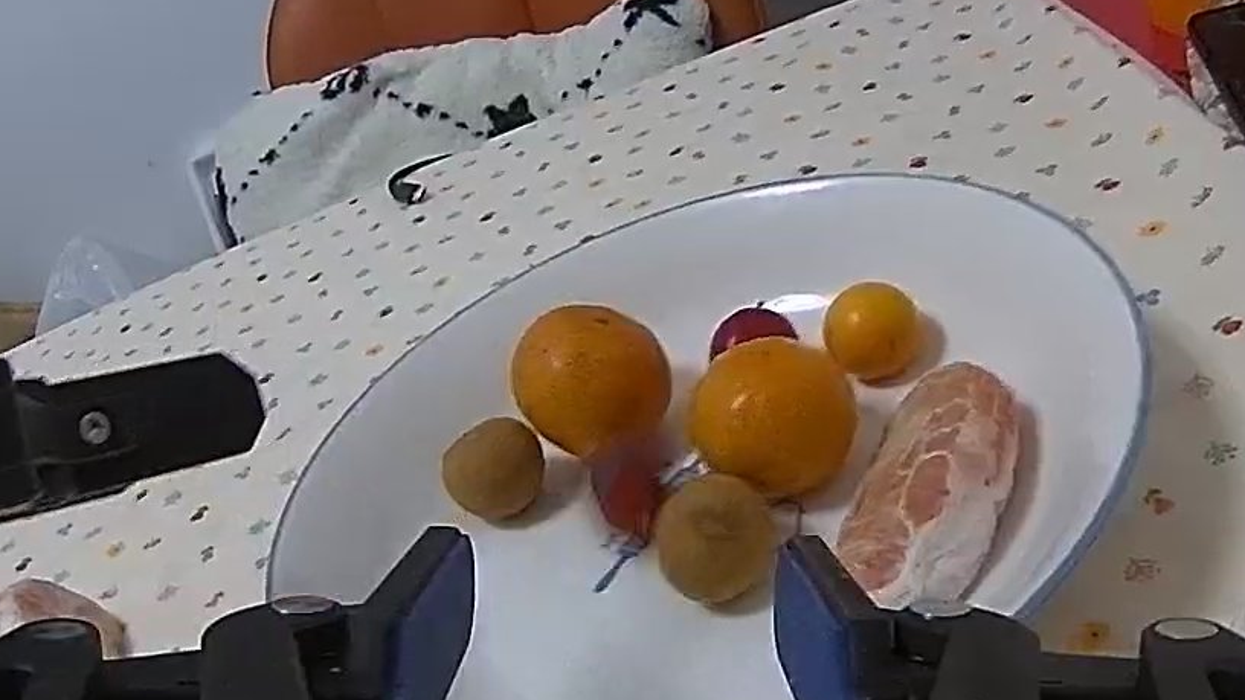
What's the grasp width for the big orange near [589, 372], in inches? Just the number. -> 1.6
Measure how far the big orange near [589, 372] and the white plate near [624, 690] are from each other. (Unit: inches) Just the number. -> 3.3
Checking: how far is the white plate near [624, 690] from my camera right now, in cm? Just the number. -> 23.1
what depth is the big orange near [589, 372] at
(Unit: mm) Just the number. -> 284
